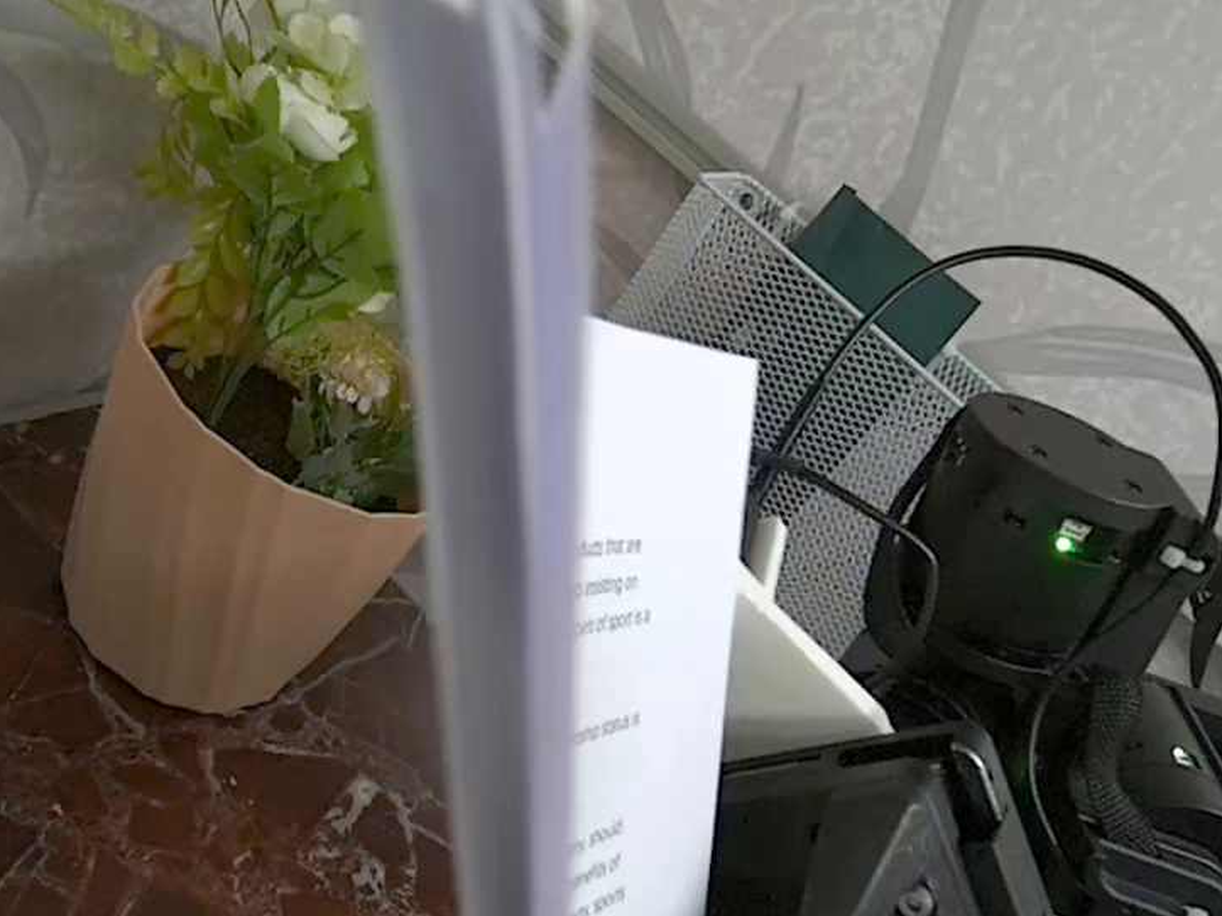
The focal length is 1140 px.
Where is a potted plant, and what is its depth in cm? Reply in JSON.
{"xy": [247, 506], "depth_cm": 56.1}
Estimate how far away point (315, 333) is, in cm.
64.6
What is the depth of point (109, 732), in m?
0.63
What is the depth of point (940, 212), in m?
0.72
